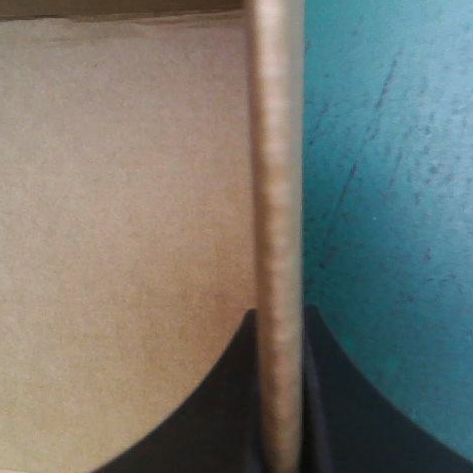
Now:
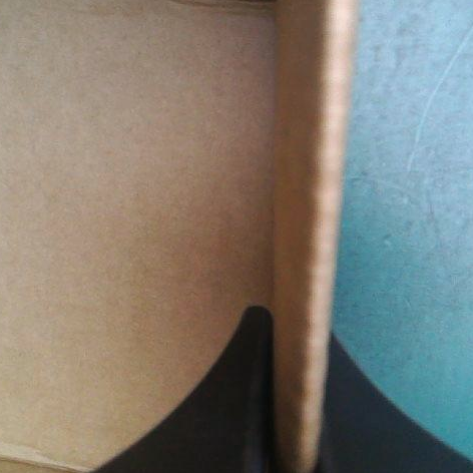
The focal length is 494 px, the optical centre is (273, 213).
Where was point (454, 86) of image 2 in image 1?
out of view
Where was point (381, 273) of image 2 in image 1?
[461, 364]
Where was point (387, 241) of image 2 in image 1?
[468, 337]
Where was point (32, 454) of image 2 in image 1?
hidden
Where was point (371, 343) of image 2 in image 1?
[448, 426]
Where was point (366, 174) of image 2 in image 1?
[454, 279]
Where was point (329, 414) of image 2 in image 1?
on the gripper
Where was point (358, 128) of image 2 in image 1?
[450, 242]
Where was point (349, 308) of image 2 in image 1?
[430, 390]
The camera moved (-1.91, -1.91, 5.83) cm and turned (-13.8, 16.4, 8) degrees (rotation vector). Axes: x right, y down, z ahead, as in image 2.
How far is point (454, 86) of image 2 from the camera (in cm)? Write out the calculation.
Same point in image 1: out of view, so can't triangulate
Depth by eye ≈ 17.2 cm
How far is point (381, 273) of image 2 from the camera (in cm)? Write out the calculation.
Same point in image 1: (461, 364)
Lens distortion: small
Corrected for the turn = (461, 364) rotated by (13.8, -16.4, -8) degrees = (316, 219)
Shift in x = 316 - 381 = -65 px
Pixels from centre = 316 - 273 = 43 px
Depth = (focal length * move right - pixels from centre * move ahead) / shift = (494 * (-1.91) - 43 * 5.83) / (-65) = (-943.54 - 250.69) / (-65) = -1194.23 / (-65) = 18.4 cm
